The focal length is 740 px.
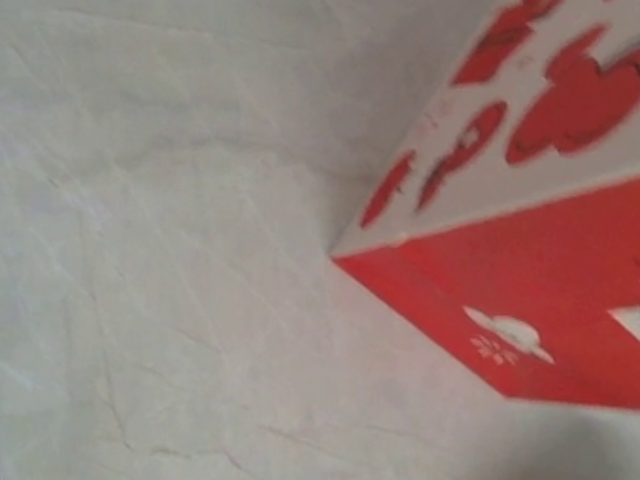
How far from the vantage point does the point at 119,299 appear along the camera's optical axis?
0.270m

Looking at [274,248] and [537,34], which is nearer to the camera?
[537,34]

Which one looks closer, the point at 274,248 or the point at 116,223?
the point at 116,223

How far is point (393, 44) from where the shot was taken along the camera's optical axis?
1.086 feet

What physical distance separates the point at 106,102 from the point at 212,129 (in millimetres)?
41

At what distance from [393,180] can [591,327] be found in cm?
10.3

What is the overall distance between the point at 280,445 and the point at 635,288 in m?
0.149

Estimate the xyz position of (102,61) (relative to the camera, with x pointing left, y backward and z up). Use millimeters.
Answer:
(81, -277, 67)

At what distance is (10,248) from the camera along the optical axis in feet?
0.844

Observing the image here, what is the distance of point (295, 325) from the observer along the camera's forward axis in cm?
29.7

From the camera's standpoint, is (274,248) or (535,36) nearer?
(535,36)

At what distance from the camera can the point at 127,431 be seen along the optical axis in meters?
0.267

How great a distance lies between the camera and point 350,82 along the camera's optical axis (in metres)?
0.320

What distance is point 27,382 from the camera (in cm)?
25.5

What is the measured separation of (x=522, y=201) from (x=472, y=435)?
162mm

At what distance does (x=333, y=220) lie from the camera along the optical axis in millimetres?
309

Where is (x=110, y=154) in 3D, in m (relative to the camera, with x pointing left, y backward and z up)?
(0.077, -0.275, 0.032)

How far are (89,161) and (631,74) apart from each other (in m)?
0.185

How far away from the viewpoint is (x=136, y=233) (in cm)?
27.5

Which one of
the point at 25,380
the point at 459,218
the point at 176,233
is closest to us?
the point at 459,218

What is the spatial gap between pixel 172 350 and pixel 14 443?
2.33 inches

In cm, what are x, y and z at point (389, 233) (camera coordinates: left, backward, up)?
(-2.5, -26.2, 0.3)

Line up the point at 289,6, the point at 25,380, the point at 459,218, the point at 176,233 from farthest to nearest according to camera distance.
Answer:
1. the point at 289,6
2. the point at 176,233
3. the point at 25,380
4. the point at 459,218
